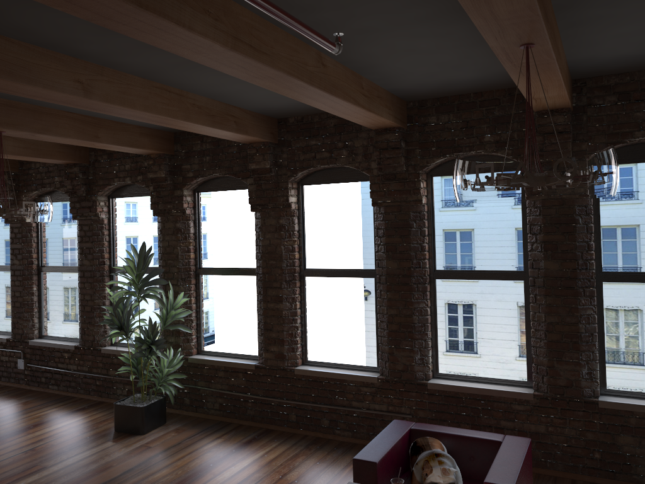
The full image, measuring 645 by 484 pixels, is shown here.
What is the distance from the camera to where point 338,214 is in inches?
236

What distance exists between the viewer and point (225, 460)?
5.33m

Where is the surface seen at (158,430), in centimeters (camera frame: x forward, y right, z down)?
(617, -181, 237)

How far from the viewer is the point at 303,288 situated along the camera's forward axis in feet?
20.2

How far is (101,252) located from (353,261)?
11.9ft

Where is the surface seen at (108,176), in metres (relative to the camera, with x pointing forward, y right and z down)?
(7.25, -2.79, -0.51)

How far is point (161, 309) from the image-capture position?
6.36m

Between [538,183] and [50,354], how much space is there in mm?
7418

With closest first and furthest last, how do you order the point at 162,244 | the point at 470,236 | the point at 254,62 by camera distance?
the point at 254,62 < the point at 470,236 < the point at 162,244

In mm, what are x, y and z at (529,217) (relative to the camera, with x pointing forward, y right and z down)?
(4988, 1850, 14)

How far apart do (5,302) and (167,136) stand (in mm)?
4219

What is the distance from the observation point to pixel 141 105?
4298 millimetres

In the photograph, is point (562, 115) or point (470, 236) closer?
point (562, 115)

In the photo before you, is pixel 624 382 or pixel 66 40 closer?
pixel 66 40

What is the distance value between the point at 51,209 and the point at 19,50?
1976 millimetres

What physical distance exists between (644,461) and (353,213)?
3.35 meters

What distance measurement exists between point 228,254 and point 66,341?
9.96 feet

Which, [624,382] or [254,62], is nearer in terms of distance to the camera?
[254,62]

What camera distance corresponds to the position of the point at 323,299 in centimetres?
605

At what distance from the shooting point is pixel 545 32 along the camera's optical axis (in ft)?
9.01

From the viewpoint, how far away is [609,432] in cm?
464

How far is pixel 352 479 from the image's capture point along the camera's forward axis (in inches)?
191

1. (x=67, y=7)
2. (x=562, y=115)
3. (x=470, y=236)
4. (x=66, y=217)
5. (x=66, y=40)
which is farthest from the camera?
(x=66, y=217)
